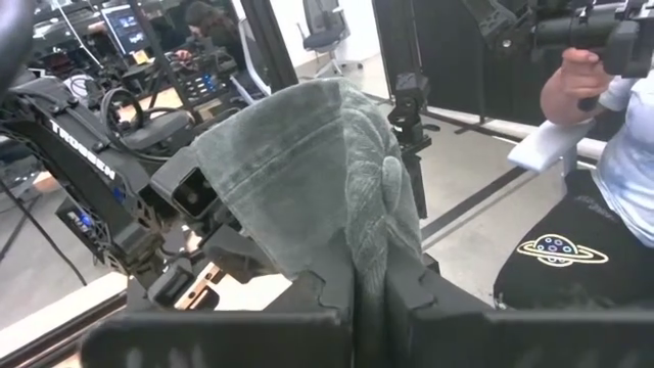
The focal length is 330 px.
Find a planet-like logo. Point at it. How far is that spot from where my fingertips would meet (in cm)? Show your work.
Where the fingertips would meet: pixel (359, 245), depth ≈ 11.0 cm
Planet-like logo: pixel (555, 250), depth ≈ 72.5 cm
Forward = object depth - fingertip depth = 72.5 - 11.0 = 61.5 cm
Right of the fingertips ≈ 49.0 cm
Down from the fingertips ≈ 12.2 cm
Straight-line distance = sqrt(forward^2 + right^2 + down^2) = sqrt(61.5^2 + 49.0^2 + 12.2^2) = 79.6 cm
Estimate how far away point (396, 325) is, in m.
0.069
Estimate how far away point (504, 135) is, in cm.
216.6
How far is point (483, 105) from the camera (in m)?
2.319
